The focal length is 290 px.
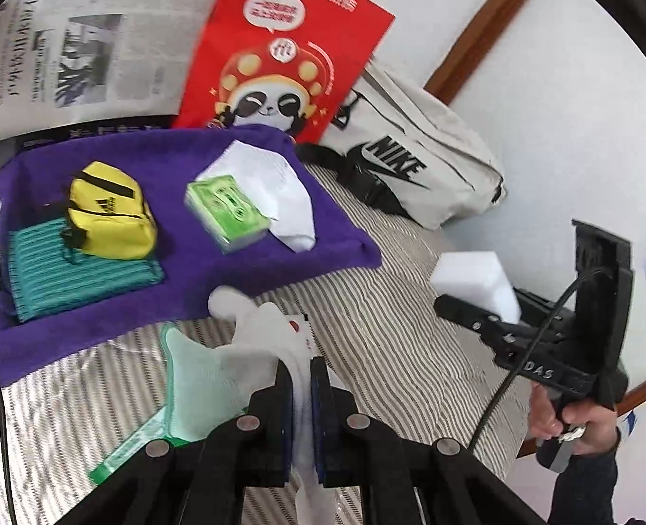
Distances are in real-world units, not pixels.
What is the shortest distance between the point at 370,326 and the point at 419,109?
0.363m

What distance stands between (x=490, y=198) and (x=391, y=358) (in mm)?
391

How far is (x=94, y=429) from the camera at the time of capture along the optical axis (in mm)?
115

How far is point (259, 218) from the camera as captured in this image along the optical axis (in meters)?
0.260

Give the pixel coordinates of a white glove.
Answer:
[228,370]

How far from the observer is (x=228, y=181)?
271mm

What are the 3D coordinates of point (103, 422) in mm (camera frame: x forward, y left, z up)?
(122, 136, -97)

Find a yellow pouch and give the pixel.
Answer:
[110,214]

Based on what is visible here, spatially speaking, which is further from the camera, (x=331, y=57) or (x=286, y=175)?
(x=331, y=57)

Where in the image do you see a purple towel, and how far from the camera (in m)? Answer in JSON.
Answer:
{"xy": [219, 271], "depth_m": 0.191}

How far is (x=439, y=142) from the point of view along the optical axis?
0.434m

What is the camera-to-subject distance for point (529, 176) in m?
0.506

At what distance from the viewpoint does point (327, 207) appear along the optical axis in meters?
0.329

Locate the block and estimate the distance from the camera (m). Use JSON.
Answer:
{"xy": [475, 280], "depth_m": 0.180}

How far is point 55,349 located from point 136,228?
0.099 metres

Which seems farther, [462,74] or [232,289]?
[462,74]

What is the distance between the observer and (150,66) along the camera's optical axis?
0.219m

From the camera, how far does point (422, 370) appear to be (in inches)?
11.21

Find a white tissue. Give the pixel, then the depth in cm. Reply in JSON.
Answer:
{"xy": [276, 190], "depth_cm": 27.7}

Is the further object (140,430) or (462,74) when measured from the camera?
(462,74)

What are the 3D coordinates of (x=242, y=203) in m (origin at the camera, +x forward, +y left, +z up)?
(0.256, 0.073, 0.055)

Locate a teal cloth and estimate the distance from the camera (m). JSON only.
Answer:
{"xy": [81, 275], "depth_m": 0.144}

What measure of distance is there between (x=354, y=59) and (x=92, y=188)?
1.187ft
